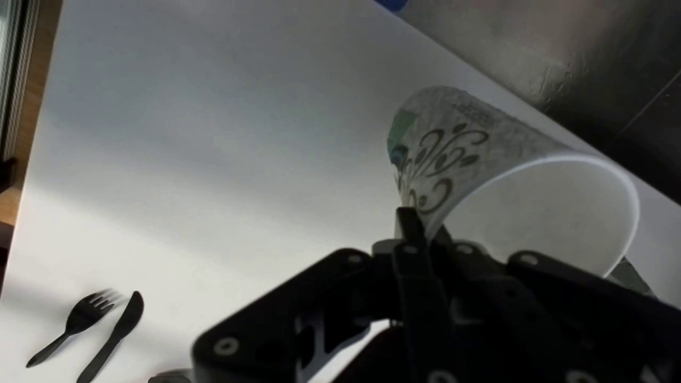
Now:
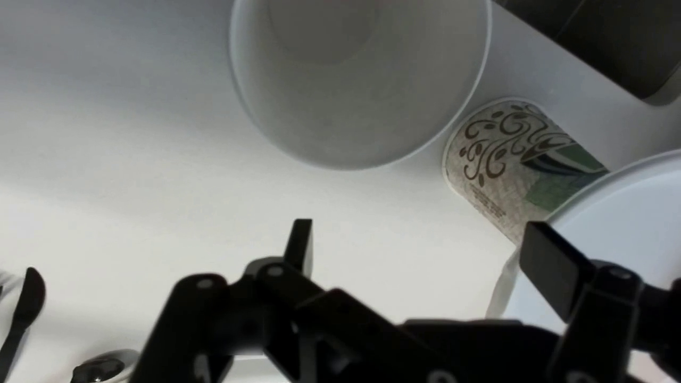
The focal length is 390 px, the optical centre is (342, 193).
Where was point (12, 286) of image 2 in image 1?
[119, 304]
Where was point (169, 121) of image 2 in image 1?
[268, 192]
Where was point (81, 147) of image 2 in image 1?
[197, 204]
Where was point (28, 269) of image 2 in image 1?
[134, 292]
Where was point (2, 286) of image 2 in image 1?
[112, 303]
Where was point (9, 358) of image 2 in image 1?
[102, 361]
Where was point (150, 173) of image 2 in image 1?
[245, 229]
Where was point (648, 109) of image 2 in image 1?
out of view
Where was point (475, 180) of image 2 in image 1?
hidden
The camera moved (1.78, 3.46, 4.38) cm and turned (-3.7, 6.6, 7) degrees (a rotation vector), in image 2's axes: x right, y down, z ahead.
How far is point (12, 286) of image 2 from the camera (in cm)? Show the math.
In image 1: (119, 304)
Lens distortion: small
Corrected for the turn = (119, 304) rotated by (3.7, -6.6, -7) degrees = (75, 315)
Parallax in x = 75 - 12 = 63 px
Pixels from centre = 75 - 342 = -267 px
Depth = (focal length × move right - pixels from centre × move ahead) / parallax = (390 × 1.78 - (-267) × 4.38) / 63 = (694.2 - (-1169.46)) / 63 = 1863.66 / 63 = 29.6 cm
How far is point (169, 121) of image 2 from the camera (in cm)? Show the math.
In image 1: (268, 192)
Lens distortion: small
Corrected for the turn = (268, 192) rotated by (3.7, -6.6, -7) degrees = (219, 179)
Parallax in y = 179 - 121 = 58 px
Pixels from centre = 179 - 193 = -14 px
Depth = (focal length × move down - pixels from centre × move ahead) / parallax = (390 × 3.46 - (-14) × 4.38) / 58 = (1349.4 - (-61.32)) / 58 = 1410.72 / 58 = 24.3 cm
